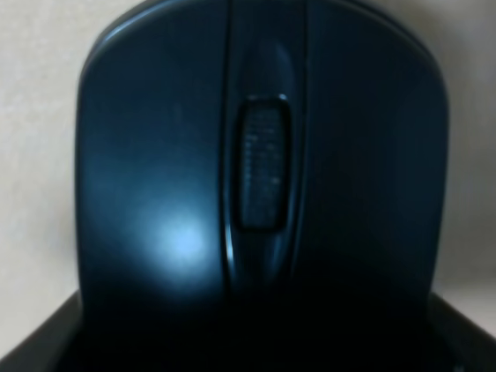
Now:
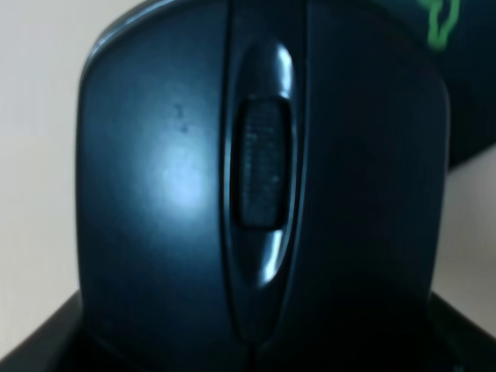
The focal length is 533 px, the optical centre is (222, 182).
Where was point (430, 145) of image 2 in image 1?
moved
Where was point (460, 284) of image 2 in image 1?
out of view
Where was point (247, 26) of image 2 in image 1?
moved
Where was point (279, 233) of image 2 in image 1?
moved
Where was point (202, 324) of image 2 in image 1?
moved
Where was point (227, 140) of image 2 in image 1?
moved
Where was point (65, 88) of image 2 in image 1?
out of view
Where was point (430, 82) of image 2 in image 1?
moved
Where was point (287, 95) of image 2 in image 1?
moved
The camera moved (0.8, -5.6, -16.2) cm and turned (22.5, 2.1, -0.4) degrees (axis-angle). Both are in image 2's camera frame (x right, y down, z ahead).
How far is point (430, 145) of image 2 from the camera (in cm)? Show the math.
In image 1: it moved, so can't triangulate
Estimated depth ~ 8.7 cm
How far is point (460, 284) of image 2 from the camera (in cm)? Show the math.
In image 1: out of view, so can't triangulate
Estimated depth ~ 28.1 cm
